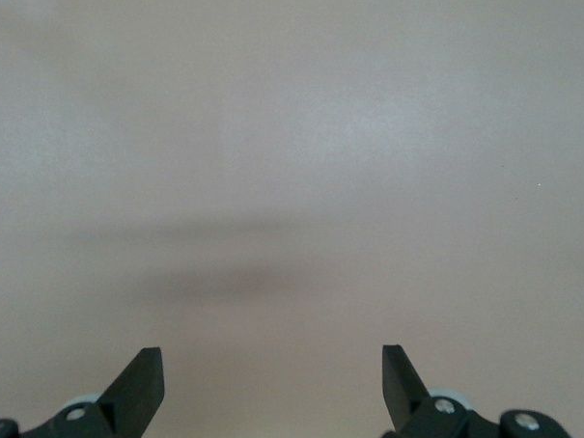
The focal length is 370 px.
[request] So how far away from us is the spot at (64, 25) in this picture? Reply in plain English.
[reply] Along the camera's viewing axis, the spot at (64, 25) is 0.580 m out.
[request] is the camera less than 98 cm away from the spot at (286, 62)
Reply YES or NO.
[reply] YES.
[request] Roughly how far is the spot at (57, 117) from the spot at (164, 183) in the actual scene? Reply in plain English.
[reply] The spot at (57, 117) and the spot at (164, 183) are 0.201 m apart.
